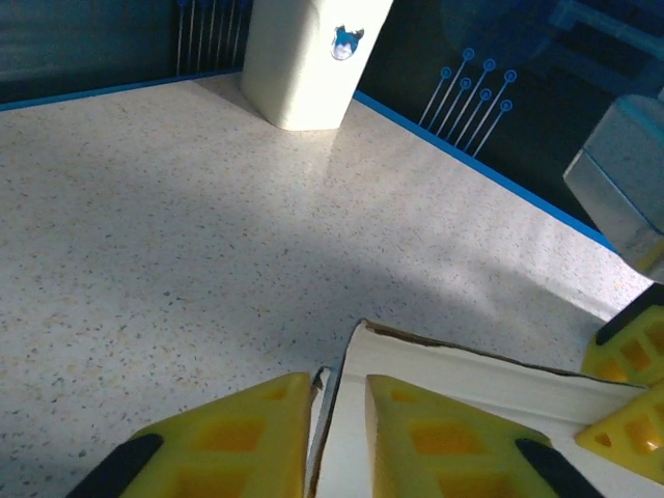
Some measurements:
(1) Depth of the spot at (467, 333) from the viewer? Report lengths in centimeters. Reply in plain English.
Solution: In this image, the depth of the spot at (467, 333) is roughly 35.7 cm.
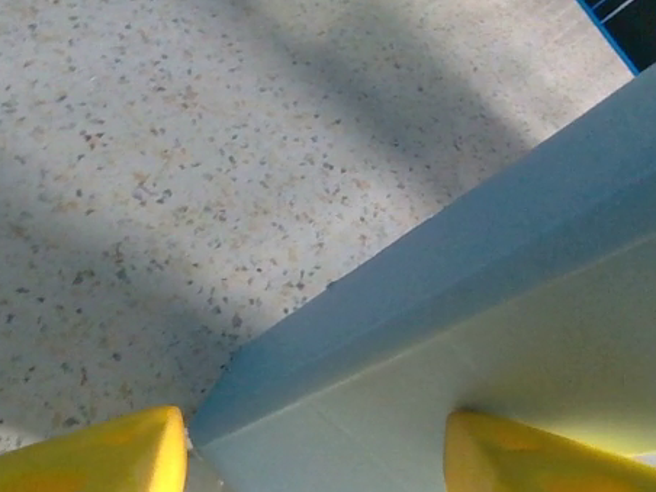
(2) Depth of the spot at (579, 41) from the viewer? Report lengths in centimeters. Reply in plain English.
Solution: In this image, the depth of the spot at (579, 41) is roughly 52.3 cm.
